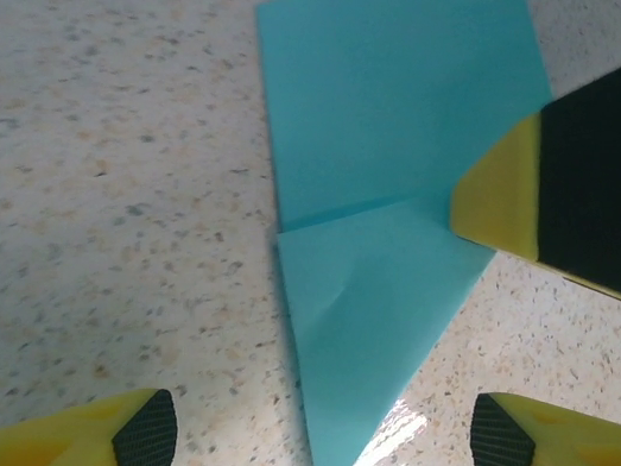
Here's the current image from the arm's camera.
The front-to-back separation from the surface at (67, 453) back to the surface at (385, 310) is 0.094 m.
The depth of the paper at (388, 186) is 0.183 m.
The distance between the camera and the surface at (538, 351) comes out to 0.213 m.
distance from the paper at (388, 186) to the surface at (411, 50) is roughly 0.063 m
The distance between the lens and the surface at (181, 187) is 0.163 m.
In camera coordinates, the surface at (4, 151) has a depth of 0.144 m.
From the viewpoint of this photo, the surface at (411, 50) is 0.198 m away.
